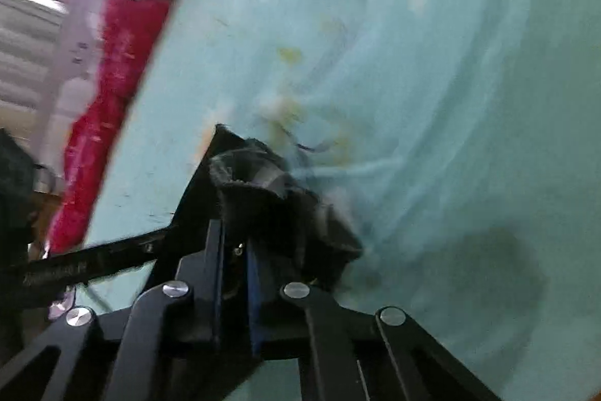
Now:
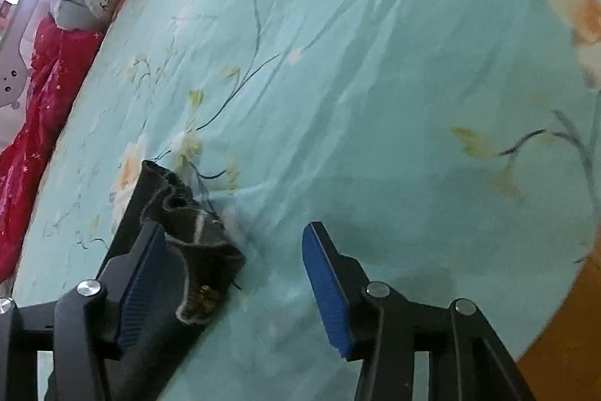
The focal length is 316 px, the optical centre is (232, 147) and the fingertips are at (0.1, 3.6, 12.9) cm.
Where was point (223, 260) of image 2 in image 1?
[334, 252]
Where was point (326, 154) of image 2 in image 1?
[470, 125]
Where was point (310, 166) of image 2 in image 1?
[450, 141]
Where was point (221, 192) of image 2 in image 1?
[330, 168]
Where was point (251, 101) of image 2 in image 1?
[367, 58]
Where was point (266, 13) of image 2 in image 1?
out of view
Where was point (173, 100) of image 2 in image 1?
[262, 61]
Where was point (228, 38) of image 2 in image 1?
out of view
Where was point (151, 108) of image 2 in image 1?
[235, 71]
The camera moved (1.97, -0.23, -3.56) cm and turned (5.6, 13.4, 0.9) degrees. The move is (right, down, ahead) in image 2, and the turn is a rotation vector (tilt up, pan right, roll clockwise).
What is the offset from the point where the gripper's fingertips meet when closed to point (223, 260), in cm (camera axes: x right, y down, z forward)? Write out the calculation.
Match in image 1: (334, 252)
Lens distortion: too large to triangulate
Depth by eye ≈ 15.8 cm
Right of the camera ≈ -0.4 cm
Down from the camera ≈ 5.9 cm
Offset = (right, down, depth) - fingertips = (-0.4, 5.9, 15.8) - (0.1, 3.6, 12.9) = (-0.5, 2.3, 2.9) cm
Would closing now pinch that exact spot? no
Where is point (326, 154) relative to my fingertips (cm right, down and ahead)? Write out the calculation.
Match in image 1: (470, 125)
Lens distortion: too large to triangulate
Depth by eye ≈ 14.5 cm
Right of the camera ≈ 4.5 cm
Down from the camera ≈ 0.3 cm
Offset = (right, down, depth) - fingertips = (4.5, 0.3, 14.5) - (0.1, 3.6, 12.9) = (4.4, -3.3, 1.6) cm
Would closing now pinch that exact spot? no
